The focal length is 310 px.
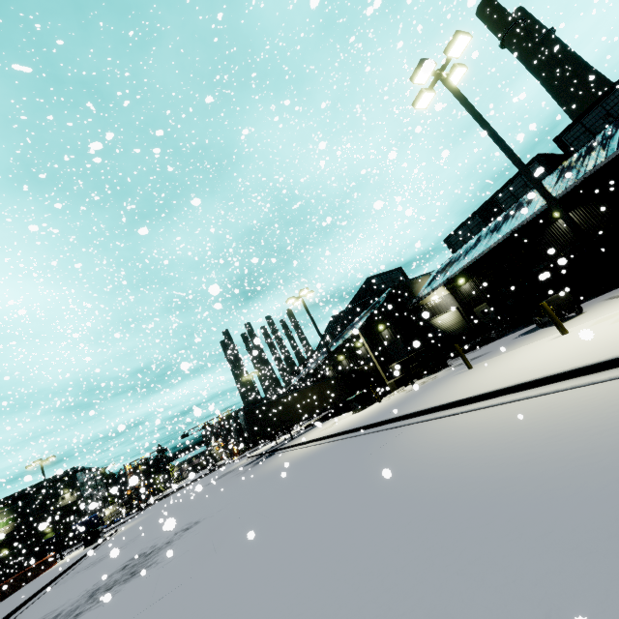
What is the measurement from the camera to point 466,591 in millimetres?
2625

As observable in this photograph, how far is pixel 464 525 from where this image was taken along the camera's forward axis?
352cm

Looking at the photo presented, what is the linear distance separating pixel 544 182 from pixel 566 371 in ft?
69.5

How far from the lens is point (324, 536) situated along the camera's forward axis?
5.21m

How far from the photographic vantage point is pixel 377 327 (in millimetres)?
32438

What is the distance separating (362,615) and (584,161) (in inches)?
920

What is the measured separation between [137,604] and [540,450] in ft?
28.3

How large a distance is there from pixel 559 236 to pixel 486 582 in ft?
86.9

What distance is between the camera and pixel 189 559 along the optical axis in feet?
26.8

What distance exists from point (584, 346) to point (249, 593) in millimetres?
8553

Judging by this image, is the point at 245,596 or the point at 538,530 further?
the point at 245,596

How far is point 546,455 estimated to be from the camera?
13.4 feet

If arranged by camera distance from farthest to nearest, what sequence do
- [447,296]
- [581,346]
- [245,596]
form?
[447,296] > [581,346] > [245,596]

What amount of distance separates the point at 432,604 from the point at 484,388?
691 centimetres

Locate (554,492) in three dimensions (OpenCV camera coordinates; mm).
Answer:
(2599, 1943, 3281)

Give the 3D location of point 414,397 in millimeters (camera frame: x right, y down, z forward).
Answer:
(4765, 3975, 14055)

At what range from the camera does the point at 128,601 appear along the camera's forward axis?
7371 millimetres

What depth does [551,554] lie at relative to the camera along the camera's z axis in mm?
2553

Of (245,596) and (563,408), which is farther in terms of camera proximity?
(563,408)

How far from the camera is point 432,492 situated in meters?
4.70

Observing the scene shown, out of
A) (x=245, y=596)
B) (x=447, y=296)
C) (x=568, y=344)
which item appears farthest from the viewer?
(x=447, y=296)

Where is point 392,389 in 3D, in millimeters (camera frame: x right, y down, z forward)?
(6250, 6030, 23391)

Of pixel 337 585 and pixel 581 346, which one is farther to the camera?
pixel 581 346
